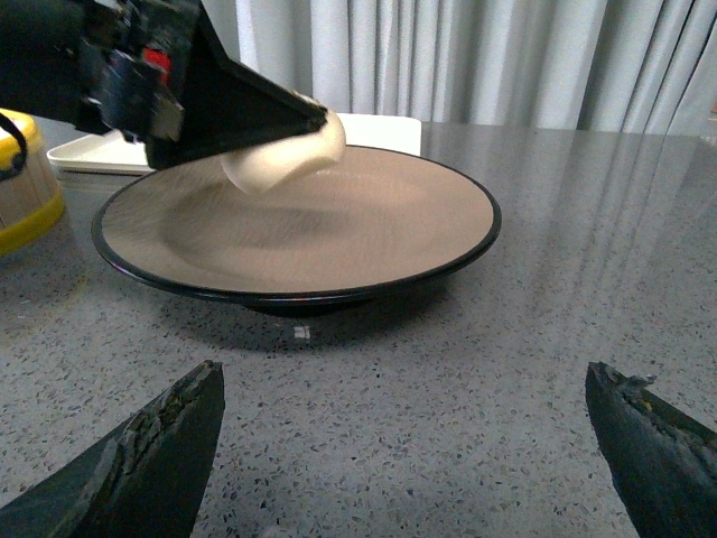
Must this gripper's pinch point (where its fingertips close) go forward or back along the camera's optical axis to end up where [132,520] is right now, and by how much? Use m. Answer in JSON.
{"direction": "back", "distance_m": 0.033}

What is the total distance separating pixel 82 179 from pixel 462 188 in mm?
372

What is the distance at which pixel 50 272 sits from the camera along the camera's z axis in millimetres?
281

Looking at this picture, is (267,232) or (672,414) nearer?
(672,414)

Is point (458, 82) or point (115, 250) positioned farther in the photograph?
point (458, 82)

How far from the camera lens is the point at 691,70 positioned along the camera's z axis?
598 mm

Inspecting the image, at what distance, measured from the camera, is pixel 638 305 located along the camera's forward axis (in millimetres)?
262

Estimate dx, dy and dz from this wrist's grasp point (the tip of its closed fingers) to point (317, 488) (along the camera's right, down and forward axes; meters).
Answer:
(-0.022, 0.053, 0.056)

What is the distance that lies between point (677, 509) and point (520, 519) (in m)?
0.084

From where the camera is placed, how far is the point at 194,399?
0.083 meters

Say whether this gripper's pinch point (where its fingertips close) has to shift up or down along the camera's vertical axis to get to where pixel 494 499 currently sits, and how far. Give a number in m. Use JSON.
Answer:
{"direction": "down", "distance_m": 0.055}

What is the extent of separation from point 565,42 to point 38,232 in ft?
2.180

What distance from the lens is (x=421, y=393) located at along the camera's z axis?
0.196 m

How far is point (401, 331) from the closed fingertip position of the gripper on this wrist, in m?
0.136

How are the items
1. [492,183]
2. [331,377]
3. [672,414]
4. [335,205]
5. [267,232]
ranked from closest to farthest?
[672,414]
[331,377]
[267,232]
[335,205]
[492,183]

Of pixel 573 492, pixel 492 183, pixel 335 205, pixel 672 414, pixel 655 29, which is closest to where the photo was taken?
pixel 672 414

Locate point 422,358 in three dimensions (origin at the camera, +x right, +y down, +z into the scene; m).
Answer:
(0.031, 0.041, 0.217)

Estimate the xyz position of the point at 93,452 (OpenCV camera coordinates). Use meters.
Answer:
(-0.042, 0.028, 0.069)

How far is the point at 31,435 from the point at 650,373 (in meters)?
0.271

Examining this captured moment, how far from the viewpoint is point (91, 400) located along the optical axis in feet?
0.619

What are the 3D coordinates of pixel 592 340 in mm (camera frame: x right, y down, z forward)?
(122, 34, 232)

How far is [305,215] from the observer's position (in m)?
0.305

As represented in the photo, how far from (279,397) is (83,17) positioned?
0.156 metres

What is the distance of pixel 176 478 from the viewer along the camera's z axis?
0.079 meters

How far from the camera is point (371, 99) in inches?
26.52

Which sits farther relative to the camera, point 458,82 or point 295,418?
point 458,82

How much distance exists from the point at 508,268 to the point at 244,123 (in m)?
0.190
